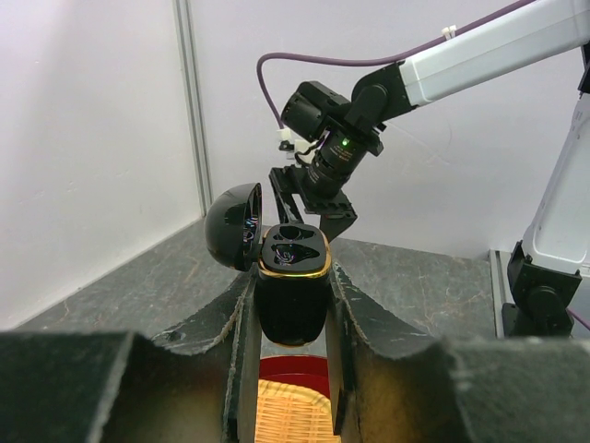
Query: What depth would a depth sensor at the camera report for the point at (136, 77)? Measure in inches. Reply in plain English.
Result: 29.9 inches, roughly.
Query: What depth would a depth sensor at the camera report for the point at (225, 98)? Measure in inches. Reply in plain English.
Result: 34.9 inches, roughly.
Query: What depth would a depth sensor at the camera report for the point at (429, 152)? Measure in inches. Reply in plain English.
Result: 29.5 inches, roughly.
